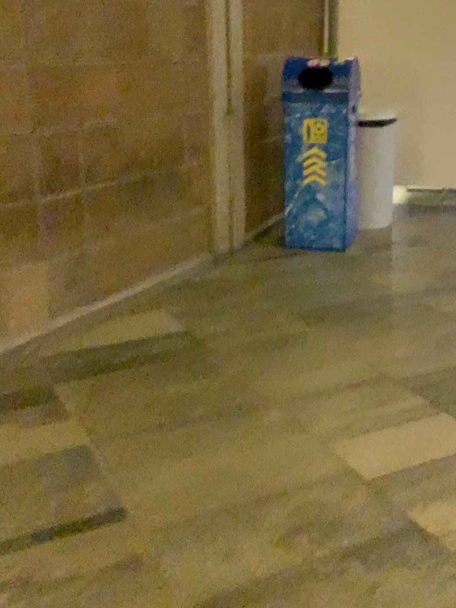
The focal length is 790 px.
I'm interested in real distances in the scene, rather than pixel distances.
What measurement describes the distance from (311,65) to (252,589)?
3219mm

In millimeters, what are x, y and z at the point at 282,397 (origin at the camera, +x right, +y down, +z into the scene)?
(181, 311, 2642)

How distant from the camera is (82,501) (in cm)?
210

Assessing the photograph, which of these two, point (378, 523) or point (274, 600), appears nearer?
point (274, 600)

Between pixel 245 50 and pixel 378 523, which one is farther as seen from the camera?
pixel 245 50

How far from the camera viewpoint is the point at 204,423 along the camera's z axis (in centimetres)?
249

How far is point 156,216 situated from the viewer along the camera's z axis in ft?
12.3

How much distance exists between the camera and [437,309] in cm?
341

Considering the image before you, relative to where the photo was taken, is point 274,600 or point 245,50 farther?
point 245,50

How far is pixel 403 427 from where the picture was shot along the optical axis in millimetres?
2420

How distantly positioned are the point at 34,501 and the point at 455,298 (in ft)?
7.11

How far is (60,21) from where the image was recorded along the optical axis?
3.00 meters

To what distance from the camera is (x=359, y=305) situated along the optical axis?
348 centimetres

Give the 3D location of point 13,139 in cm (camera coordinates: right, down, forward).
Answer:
(-78, -60, 288)

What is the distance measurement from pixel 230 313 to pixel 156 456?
1232 mm

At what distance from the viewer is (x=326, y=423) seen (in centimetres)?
246

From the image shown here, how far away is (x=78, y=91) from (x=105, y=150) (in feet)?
0.96

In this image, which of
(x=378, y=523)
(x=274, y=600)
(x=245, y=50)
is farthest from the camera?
(x=245, y=50)

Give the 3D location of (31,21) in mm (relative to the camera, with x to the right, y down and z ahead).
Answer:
(-718, -1031, 2866)

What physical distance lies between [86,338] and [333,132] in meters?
1.86

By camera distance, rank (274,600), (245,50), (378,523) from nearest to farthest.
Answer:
(274,600), (378,523), (245,50)

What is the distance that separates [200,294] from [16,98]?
4.15 feet

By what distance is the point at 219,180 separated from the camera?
4167mm
